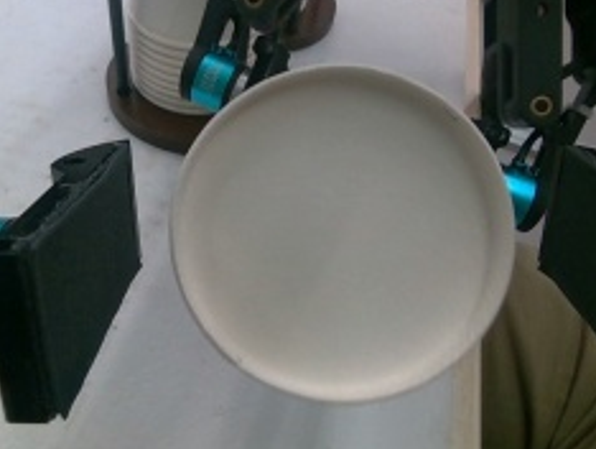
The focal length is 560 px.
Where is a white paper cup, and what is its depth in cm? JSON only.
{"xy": [345, 233], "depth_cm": 11.8}
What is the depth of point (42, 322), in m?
0.074
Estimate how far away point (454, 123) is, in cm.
10.8
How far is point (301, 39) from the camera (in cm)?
36.9
